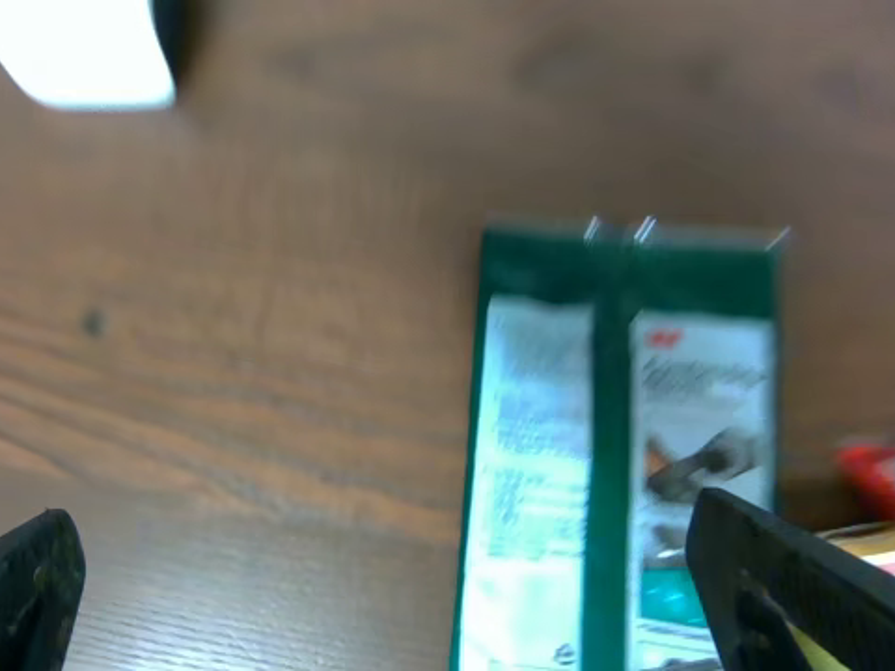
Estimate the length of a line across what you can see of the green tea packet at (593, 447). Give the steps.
Physical span ≈ 13.3 cm
Edge pixels: (469, 439), (774, 461)
Span in the image = √((774 − 469)² + (461 − 439)²) = 306 px
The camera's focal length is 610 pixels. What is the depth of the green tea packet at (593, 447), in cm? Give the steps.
Depth = focal length × physical span ÷ span in the image = 610 × 13.3 ÷ 306 = 26.5 cm
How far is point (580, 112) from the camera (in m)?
0.328
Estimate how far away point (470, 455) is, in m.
0.276
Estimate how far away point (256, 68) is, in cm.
34.4
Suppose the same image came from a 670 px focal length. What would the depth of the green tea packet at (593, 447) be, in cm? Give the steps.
Depth = focal length × physical span ÷ span in the image = 670 × 13.3 ÷ 306 = 29.1 cm
